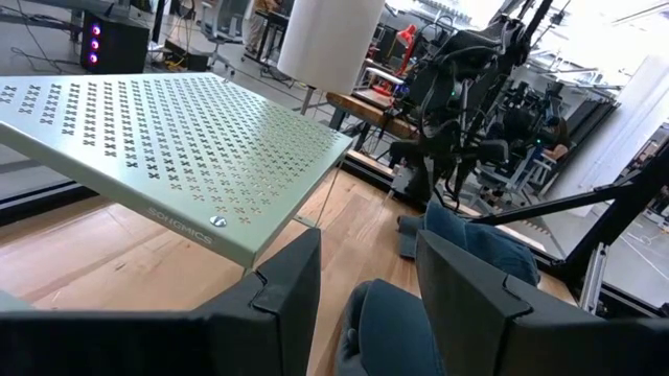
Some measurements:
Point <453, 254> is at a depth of 3 inches.
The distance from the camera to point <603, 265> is 27 inches.
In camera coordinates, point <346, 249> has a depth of 19 inches.
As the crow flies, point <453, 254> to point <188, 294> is 12 inches.
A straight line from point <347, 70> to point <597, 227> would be 25 inches long.
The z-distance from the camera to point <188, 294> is 13 inches.
